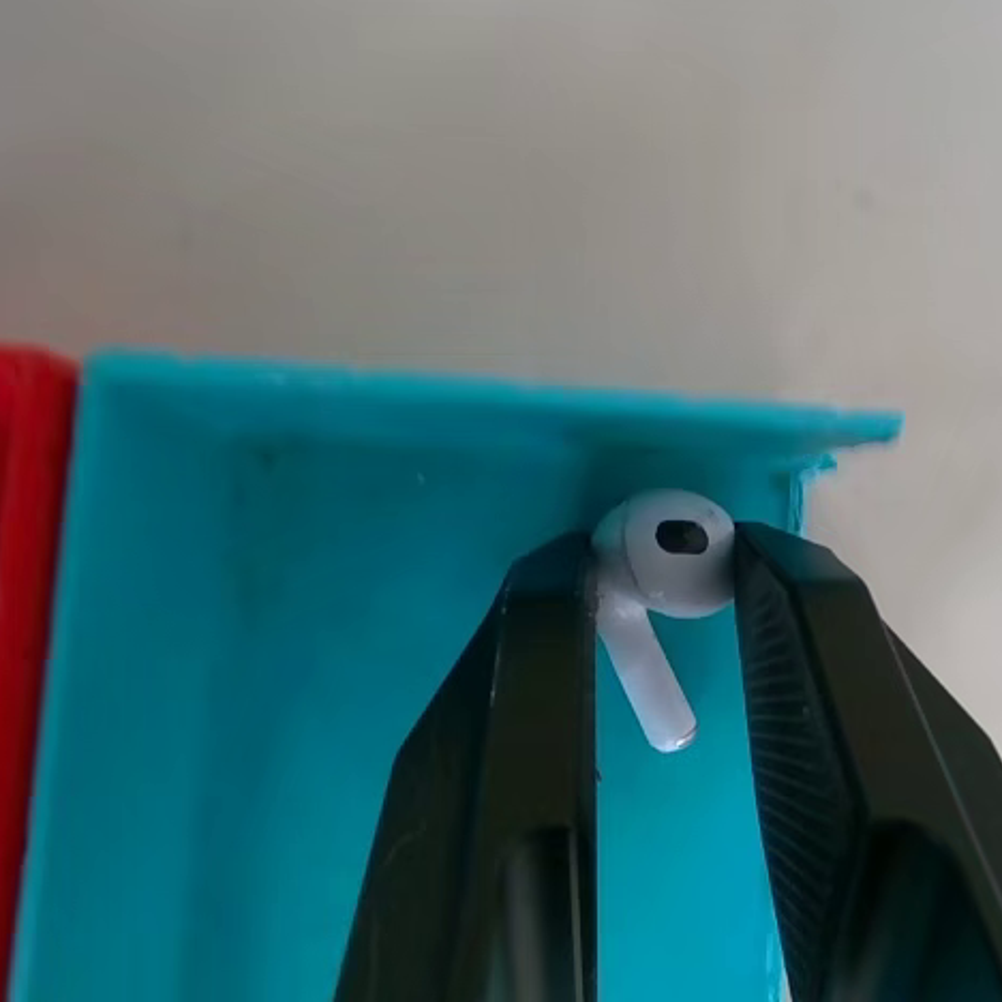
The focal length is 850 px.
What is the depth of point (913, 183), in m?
0.13
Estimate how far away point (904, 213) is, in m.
0.13
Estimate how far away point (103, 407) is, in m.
0.07
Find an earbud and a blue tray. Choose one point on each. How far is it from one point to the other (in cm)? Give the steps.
Earbud: pixel (662, 547), depth ≈ 9.5 cm
Blue tray: pixel (272, 596), depth ≈ 10.2 cm
Gap in the image plane ≈ 4.7 cm
Depth gap = 10.2 − 9.5 = 0.7 cm
Total distance = √(gap in the image plane² + depth gap²) = √(4.7² + 0.7²) = 4.8 cm
